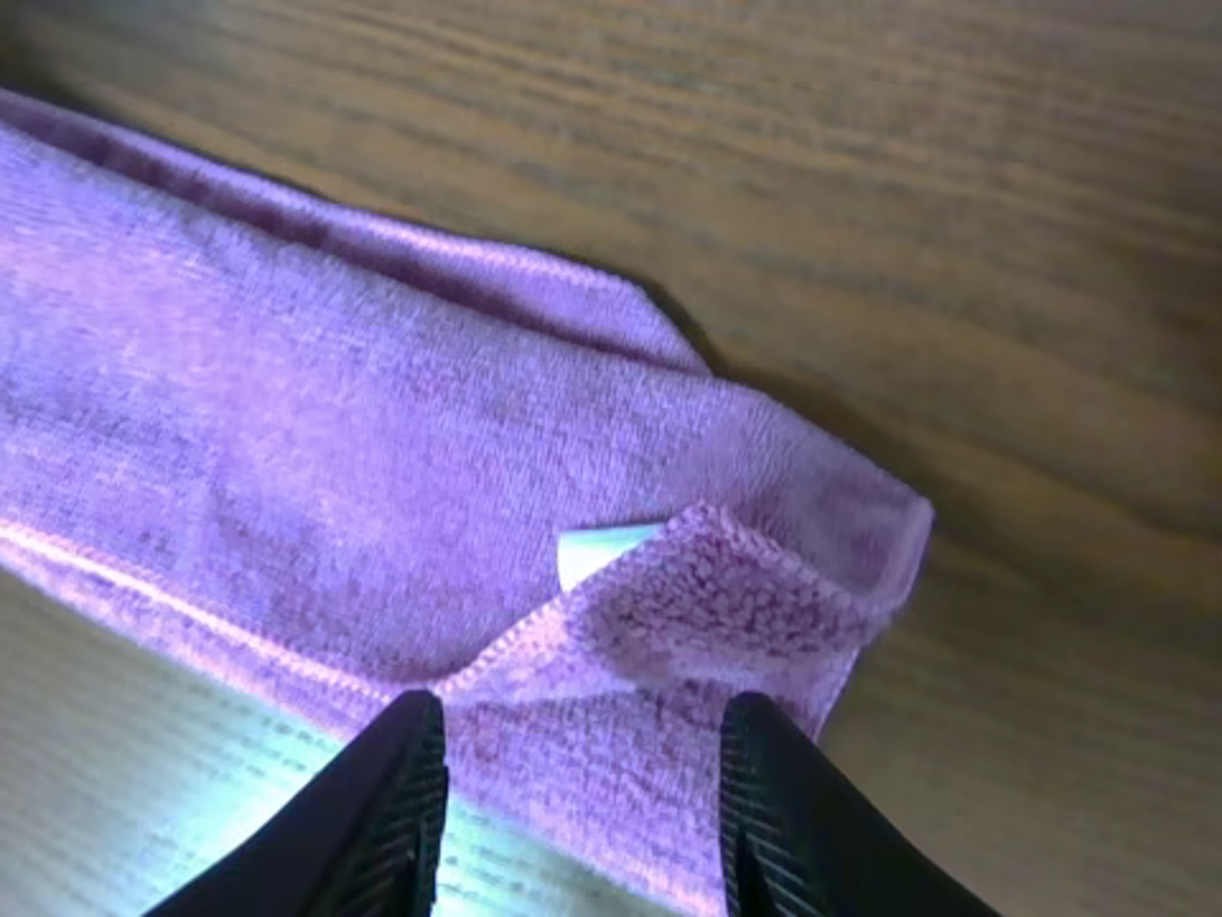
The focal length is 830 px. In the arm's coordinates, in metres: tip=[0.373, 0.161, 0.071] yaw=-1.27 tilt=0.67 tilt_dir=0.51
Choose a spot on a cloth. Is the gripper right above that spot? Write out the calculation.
Cloth: at (266, 408)
Going straight down, the gripper lands at: (635, 713)
Gap right in the picture ~ -0.083 m
Gap up in the picture ~ 0.064 m
Picture right, in the arm's axes = (cos(yaw), sin(yaw)) = (cos(-1.27), sin(-1.27)) = (0.296, -0.955)
Picture up, in the arm's axes = (-sin(yaw), cos(yaw)) = (0.955, 0.296)
Move = gap right * picture right + gap up * picture up = -0.083 * (0.296, -0.955) + 0.064 * (0.955, 0.296) = (0.037, 0.098) m
Goal = tip + move = (0.373, 0.161) + (0.037, 0.098) = (0.410, 0.259) m
Length of the move = sqrt(0.037**2 + 0.098**2) = 0.105 m
Lined up (within 0.02 m)? 0.105 >= 0.02, so no
